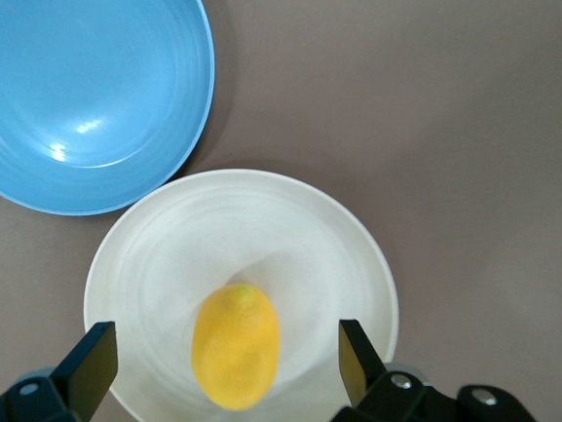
[INFO] TCP to the lemon near [236, 346] along tool axis (centimetres): 6.3
[INFO] gripper line to the beige-pink plate near [328, 246], vertical (wrist cam) (centimetres): up 0.8
[INFO] EE-frame vertical error the lemon near [236, 346] (centimetres): down 4.5
[INFO] lateral correction for the beige-pink plate near [328, 246]: right
[INFO] the lemon near [236, 346] left/right from fingers (centimetres): right 0.1
